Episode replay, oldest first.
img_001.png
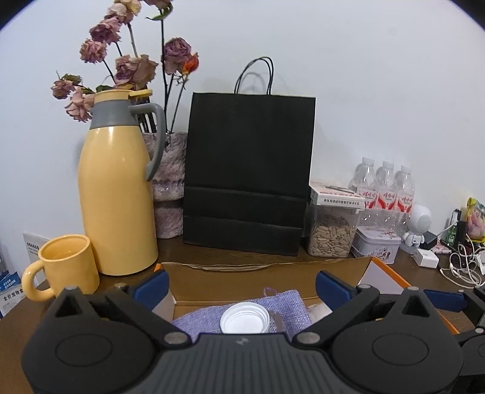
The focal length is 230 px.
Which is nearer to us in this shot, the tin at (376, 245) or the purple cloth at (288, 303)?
the purple cloth
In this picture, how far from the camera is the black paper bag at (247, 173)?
43.4 cm
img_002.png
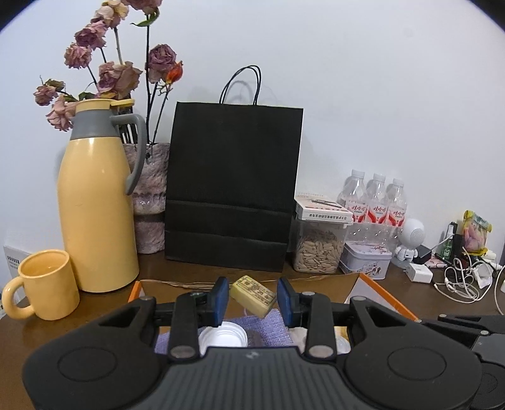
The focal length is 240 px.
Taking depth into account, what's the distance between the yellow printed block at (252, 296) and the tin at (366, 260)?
39.0 cm
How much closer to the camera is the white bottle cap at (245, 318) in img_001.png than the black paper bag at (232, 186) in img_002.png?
26.4 cm
